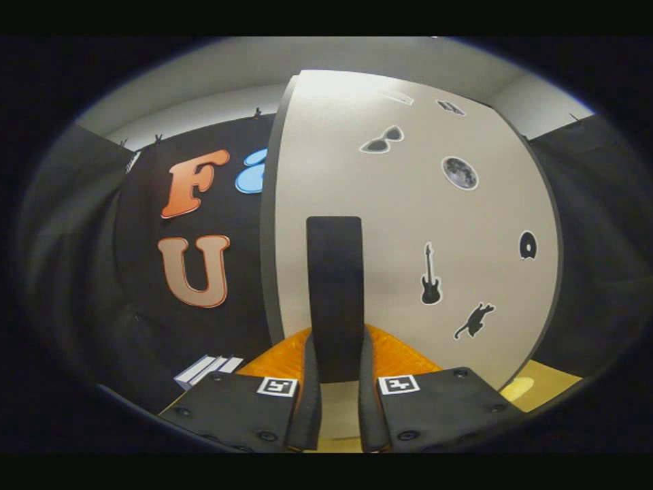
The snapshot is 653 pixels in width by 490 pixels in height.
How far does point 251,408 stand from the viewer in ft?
0.171

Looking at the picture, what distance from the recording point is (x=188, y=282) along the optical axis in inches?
27.51

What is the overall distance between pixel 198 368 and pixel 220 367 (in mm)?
53

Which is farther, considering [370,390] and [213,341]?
[213,341]

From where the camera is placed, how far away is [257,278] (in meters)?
0.704

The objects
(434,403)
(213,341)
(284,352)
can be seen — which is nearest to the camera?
(434,403)

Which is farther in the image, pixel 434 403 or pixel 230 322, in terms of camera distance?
pixel 230 322

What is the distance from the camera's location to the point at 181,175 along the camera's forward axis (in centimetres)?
74.0

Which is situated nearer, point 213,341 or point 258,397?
point 258,397

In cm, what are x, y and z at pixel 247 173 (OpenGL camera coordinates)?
(-29.3, 30.6, -75.4)

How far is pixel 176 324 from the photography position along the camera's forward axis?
26.86 inches

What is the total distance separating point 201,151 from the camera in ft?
2.506

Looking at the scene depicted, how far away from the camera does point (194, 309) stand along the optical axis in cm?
69.1

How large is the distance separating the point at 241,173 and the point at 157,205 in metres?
0.408

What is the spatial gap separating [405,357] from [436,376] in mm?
27

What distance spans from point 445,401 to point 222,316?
2.602 feet

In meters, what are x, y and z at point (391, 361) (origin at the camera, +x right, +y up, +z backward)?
(0.031, -0.065, -0.091)

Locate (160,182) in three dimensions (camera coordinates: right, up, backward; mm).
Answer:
(-727, 318, -735)

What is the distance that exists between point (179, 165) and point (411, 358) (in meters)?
1.045

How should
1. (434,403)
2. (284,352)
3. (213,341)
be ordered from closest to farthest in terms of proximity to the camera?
(434,403), (284,352), (213,341)

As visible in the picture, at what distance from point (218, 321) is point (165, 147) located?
36.92 inches

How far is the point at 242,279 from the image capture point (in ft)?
2.306

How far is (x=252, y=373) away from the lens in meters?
0.082
